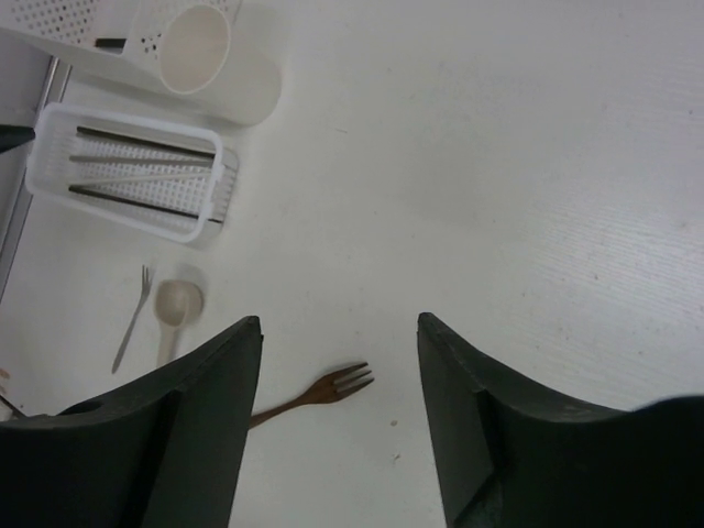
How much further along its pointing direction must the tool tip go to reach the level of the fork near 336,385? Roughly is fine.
0.08 m
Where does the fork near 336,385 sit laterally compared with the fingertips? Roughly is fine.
0.01 m to the left
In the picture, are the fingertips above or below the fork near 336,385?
above
